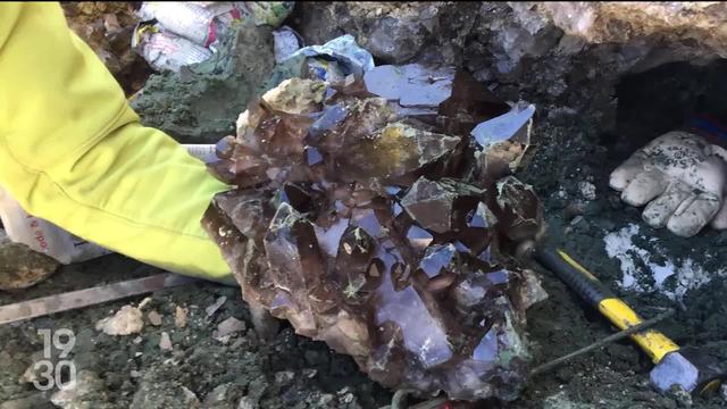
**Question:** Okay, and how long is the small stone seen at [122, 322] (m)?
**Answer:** 0.05

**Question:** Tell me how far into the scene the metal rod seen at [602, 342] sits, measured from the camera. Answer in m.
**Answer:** 1.38

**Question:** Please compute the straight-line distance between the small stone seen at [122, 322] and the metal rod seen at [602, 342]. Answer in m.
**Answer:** 0.52

